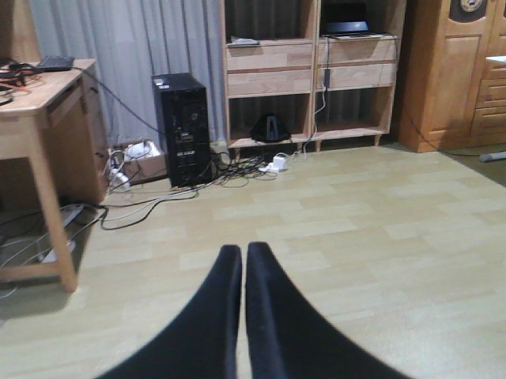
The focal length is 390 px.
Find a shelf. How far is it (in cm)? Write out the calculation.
Location: (308, 71)
Edge pixels: (224, 75), (396, 75)
Span in the image = 396 - 224 = 172 px
Physical span ≈ 114.9 cm
Distance from the camera = focal length · physical span / span in the image = 390 · 114.9 / 172 = 260.5 cm
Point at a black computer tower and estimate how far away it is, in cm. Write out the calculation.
Location: (183, 127)
Edge pixels: (163, 132), (208, 125)
Span in the image = √((208 - 163)² + (132 - 125)²) = 46 px
Physical span ≈ 25.1 cm
Distance from the camera = focal length · physical span / span in the image = 390 · 25.1 / 46 = 212.8 cm
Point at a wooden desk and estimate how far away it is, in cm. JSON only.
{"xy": [39, 103], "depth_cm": 130.7}
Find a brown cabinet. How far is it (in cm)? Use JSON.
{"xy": [451, 71], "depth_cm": 251.6}
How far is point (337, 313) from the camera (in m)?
1.37
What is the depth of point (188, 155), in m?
2.26
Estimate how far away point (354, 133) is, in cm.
278.8
